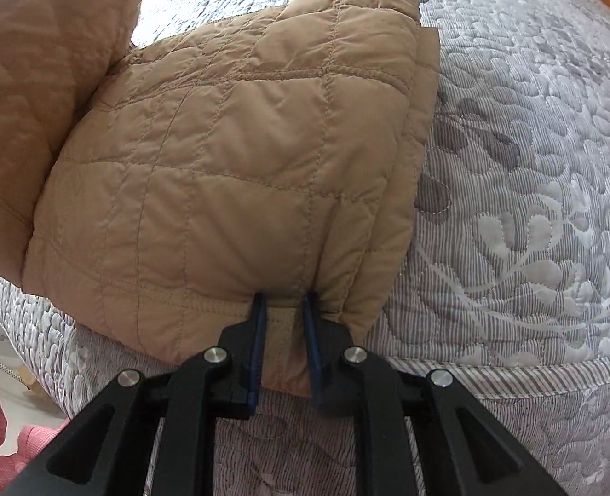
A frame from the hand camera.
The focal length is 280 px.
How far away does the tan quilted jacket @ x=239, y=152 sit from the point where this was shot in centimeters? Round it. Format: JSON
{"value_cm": 11}

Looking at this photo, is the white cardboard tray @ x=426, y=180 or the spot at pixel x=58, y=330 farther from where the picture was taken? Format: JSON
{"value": null}

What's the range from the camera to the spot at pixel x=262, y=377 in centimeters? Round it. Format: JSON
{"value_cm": 11}

